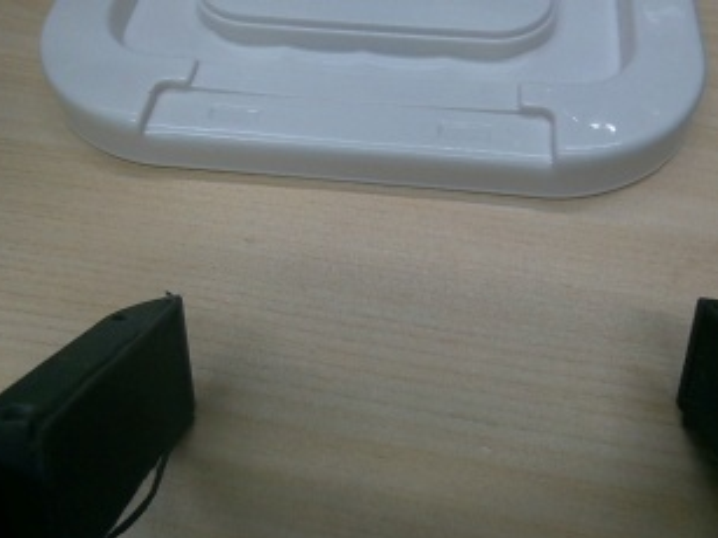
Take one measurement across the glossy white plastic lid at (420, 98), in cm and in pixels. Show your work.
Physical size ≈ 14.9 cm
Opposite edges: (59, 98), (698, 98)
Apparent size = 698 − 59 = 639 px
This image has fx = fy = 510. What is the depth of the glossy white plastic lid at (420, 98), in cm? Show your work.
Depth = focal length × physical size ÷ apparent size = 510 × 14.9 ÷ 639 = 11.9 cm
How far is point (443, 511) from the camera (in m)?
0.090
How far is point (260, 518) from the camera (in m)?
0.090
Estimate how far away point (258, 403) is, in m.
0.099
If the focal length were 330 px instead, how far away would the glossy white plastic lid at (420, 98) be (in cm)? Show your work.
Depth = focal length × physical size ÷ apparent size = 330 × 14.9 ÷ 639 = 7.7 cm
